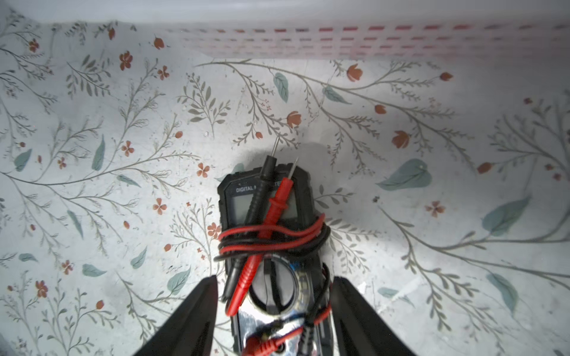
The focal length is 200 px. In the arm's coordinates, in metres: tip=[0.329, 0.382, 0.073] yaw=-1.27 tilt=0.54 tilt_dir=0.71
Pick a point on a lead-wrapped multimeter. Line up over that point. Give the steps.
Lead-wrapped multimeter: at (288, 281)
Spot straight below the gripper: (289, 263)
Offset right in the picture ≈ -0.002 m
Offset up in the picture ≈ -0.012 m
Picture right, in the arm's axes = (cos(yaw), sin(yaw)) = (cos(-1.27), sin(-1.27)) = (0.296, -0.955)
Picture up, in the arm's axes = (-sin(yaw), cos(yaw)) = (0.955, 0.296)
Move = offset right · picture right + offset up · picture up = -0.002 · (0.296, -0.955) + (-0.012) · (0.955, 0.296) = (-0.012, -0.002) m
Goal = tip + move = (0.329, 0.382) + (-0.012, -0.002) = (0.317, 0.380) m
Length of the move = √((-0.012)² + (-0.002)²) = 0.012 m
Lined up to begin with (within 0.02 m)? 0.012 < 0.02, so yes
